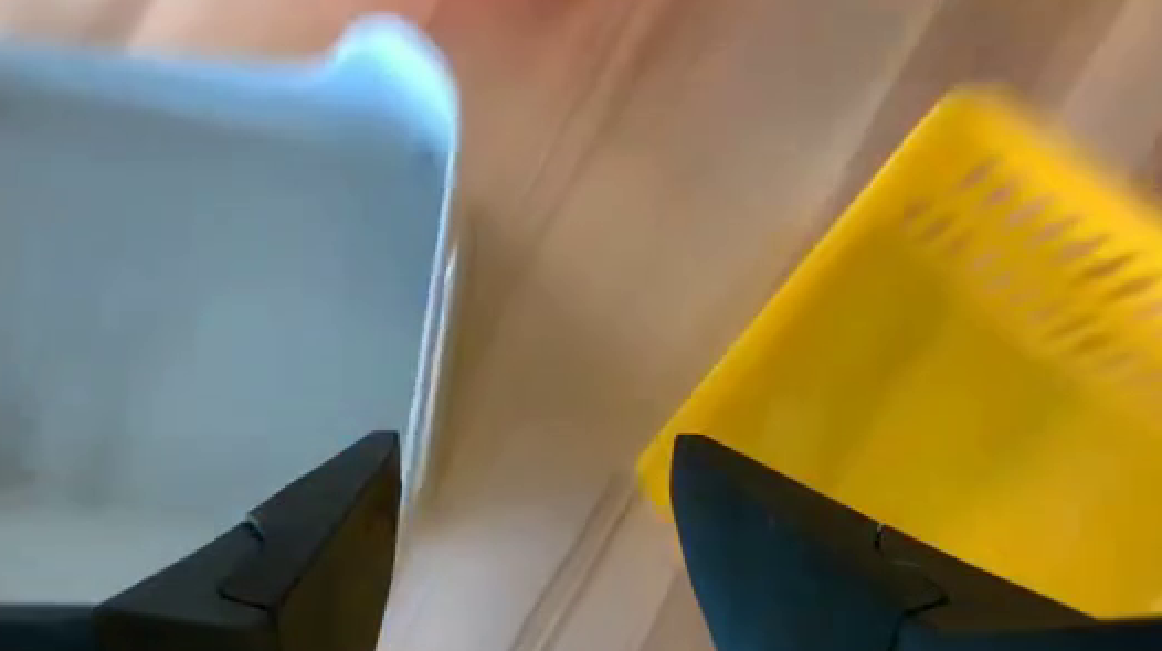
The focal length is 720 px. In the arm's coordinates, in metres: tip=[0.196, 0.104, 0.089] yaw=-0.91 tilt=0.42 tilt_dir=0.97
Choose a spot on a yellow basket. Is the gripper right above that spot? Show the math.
Yellow basket: pixel (968, 338)
Going straight down, the gripper lands at: (569, 426)
Gap right in the image ≈ 0.114 m
Gap up in the image ≈ 0.026 m
Image right, in the arm's axes = (cos(yaw), sin(yaw)) = (cos(-0.91), sin(-0.91)) = (0.614, -0.790)
Image up, in the arm's axes = (-sin(yaw), cos(yaw)) = (0.790, 0.614)
Move = gap right × image right + gap up × image up = 0.114 × (0.614, -0.790) + 0.026 × (0.790, 0.614) = (0.091, -0.074) m
Goal = tip + move = (0.196, 0.104) + (0.091, -0.074) = (0.287, 0.030) m
Length of the move = √(0.091² + (-0.074)²) = 0.117 m
Lined up (within 0.02 m)? 0.117 ≥ 0.02, so no
